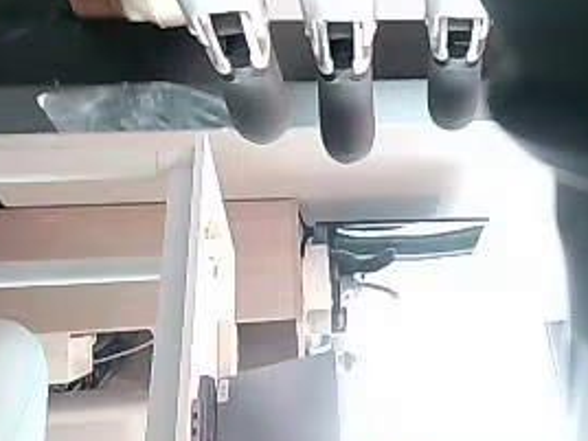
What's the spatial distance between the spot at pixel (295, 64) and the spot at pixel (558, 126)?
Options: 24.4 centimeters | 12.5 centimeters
12.5 centimeters
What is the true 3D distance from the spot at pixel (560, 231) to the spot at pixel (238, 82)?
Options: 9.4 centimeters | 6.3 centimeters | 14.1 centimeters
9.4 centimeters
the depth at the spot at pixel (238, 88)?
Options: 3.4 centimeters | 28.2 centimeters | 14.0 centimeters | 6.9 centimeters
14.0 centimeters
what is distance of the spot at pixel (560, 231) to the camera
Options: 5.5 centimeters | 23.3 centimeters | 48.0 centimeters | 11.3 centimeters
5.5 centimeters
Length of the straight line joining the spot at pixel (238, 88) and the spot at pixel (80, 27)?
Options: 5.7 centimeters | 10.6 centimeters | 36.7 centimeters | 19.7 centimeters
5.7 centimeters
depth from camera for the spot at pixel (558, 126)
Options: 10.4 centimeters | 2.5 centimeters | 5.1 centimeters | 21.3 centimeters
5.1 centimeters
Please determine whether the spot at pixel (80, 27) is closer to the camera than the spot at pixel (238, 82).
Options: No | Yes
No
